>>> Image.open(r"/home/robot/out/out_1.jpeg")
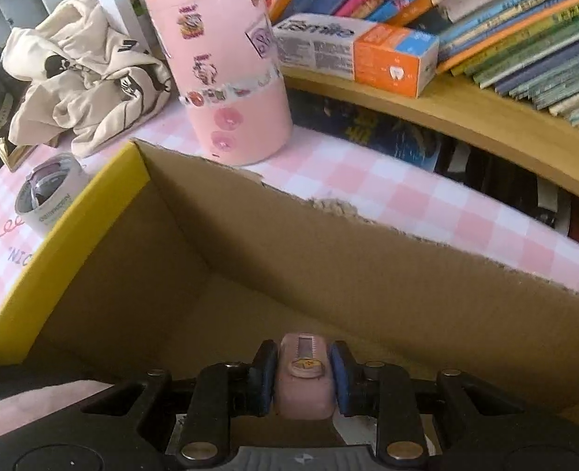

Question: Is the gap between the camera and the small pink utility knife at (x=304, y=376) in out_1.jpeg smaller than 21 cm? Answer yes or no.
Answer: yes

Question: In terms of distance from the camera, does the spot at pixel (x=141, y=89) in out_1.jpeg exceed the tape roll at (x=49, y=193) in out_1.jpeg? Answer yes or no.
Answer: yes

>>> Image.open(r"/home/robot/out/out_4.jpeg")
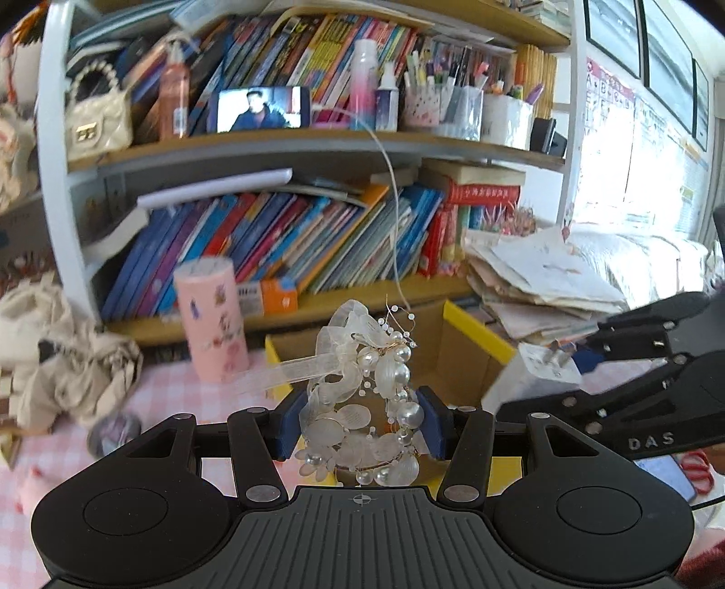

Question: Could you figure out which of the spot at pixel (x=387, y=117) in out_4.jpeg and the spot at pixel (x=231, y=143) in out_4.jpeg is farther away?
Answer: spot at pixel (x=387, y=117) in out_4.jpeg

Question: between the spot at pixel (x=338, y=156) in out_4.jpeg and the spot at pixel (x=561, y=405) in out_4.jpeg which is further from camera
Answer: spot at pixel (x=338, y=156) in out_4.jpeg

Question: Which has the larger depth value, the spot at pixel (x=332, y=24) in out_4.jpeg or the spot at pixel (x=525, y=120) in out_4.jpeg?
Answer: spot at pixel (x=525, y=120) in out_4.jpeg

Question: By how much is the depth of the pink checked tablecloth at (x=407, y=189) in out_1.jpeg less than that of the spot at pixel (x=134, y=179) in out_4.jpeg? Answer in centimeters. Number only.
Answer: 29.5

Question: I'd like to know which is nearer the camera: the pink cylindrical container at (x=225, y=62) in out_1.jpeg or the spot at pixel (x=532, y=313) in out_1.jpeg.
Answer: spot at pixel (x=532, y=313) in out_1.jpeg

